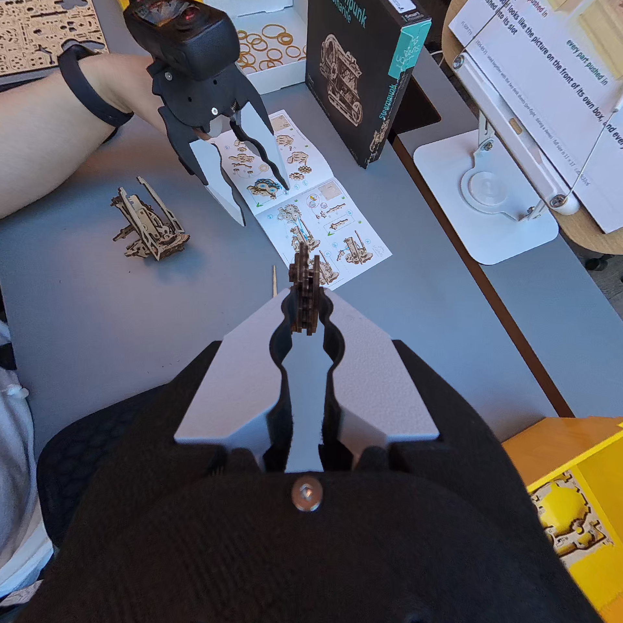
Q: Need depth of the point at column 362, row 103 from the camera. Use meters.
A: The point at column 362, row 103 appears at a camera distance of 0.345 m.
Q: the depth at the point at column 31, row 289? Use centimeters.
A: The point at column 31, row 289 sits 32.4 cm from the camera.
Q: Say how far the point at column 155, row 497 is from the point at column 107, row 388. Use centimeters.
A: The point at column 155, row 497 and the point at column 107, row 388 are 32.7 cm apart.
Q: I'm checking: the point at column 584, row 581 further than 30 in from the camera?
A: No
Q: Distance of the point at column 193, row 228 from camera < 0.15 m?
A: No
